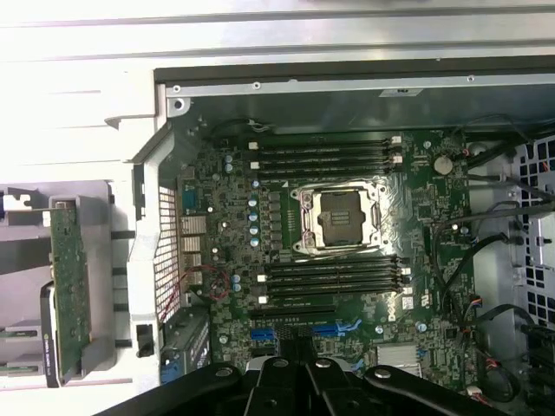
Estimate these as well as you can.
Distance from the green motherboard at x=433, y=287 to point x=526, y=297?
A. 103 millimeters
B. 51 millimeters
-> A
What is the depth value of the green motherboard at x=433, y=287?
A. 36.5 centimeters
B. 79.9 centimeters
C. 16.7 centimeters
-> A
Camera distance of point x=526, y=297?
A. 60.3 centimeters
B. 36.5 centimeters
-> B
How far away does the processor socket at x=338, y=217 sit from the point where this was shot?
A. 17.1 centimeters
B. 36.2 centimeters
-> B
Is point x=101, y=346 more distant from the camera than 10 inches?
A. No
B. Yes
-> B
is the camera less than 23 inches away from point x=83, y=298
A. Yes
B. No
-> A
